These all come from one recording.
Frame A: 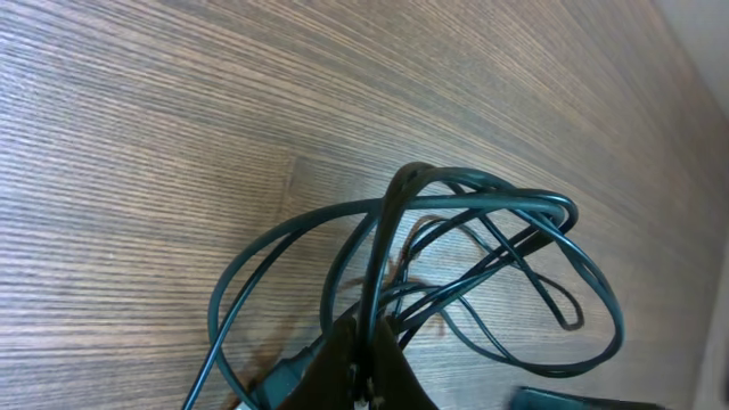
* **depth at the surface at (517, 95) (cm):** 28.0
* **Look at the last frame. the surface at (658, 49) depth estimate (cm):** 42.4
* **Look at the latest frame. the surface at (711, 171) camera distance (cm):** 60.3
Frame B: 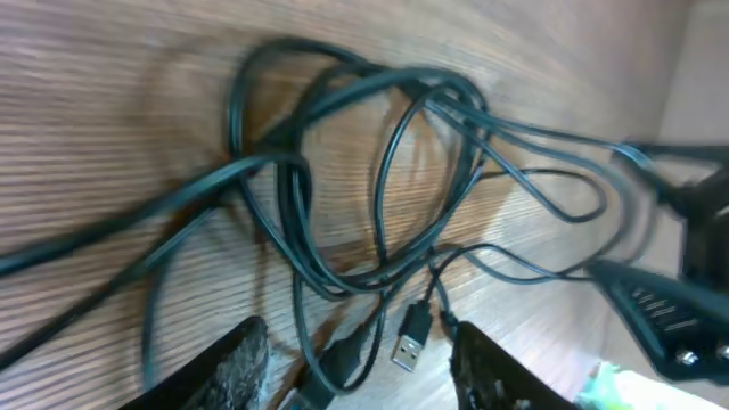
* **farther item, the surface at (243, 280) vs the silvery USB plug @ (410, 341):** silvery USB plug @ (410, 341)
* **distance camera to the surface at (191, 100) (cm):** 9.8
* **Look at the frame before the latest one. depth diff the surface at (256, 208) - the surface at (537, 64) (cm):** -11.6
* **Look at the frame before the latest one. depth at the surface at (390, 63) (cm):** 20.8
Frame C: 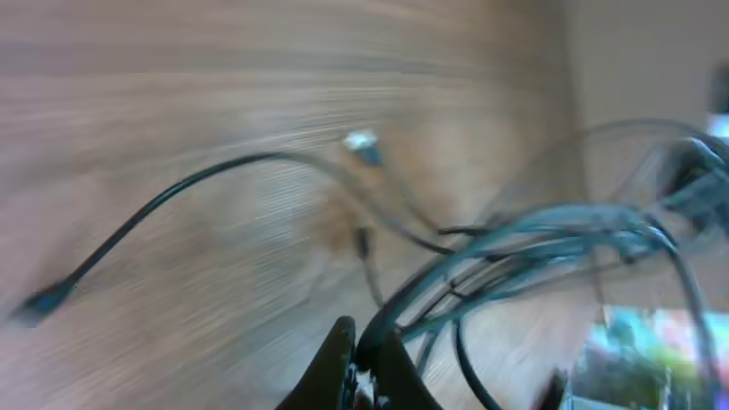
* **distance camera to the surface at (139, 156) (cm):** 18.0
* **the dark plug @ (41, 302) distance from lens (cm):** 15.1
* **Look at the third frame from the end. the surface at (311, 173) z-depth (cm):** 18.8
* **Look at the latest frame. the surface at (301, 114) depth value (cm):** 25.5
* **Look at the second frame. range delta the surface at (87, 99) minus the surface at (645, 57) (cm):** -40.3
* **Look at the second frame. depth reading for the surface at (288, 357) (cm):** 14.3
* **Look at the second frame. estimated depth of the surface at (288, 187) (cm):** 11.9
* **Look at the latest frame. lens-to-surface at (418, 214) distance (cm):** 34.8
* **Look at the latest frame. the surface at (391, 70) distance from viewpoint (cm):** 33.0
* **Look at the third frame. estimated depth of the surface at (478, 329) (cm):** 42.3
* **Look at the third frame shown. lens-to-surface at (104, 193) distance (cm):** 16.9
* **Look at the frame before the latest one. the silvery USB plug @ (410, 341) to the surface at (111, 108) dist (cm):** 15.8
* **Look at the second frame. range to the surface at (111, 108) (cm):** 8.6
